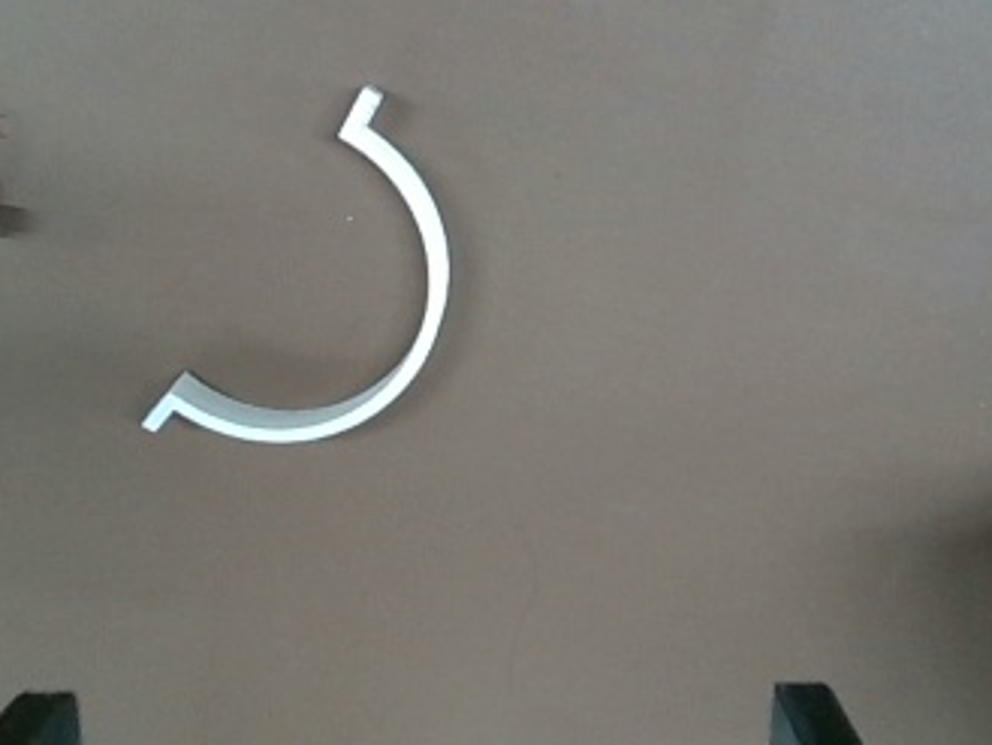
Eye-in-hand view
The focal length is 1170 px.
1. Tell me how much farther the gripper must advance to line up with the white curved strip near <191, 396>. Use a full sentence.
Moving straight along its axis, the tool tip reaches the level of the white curved strip near <191, 396> after 39.8 cm.
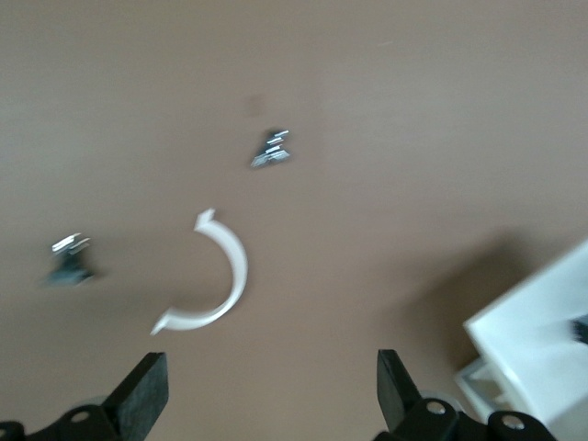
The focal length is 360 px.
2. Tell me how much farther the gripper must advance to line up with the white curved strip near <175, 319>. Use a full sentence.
Moving straight along its axis, the tool tip reaches the level of the white curved strip near <175, 319> after 36.6 cm.
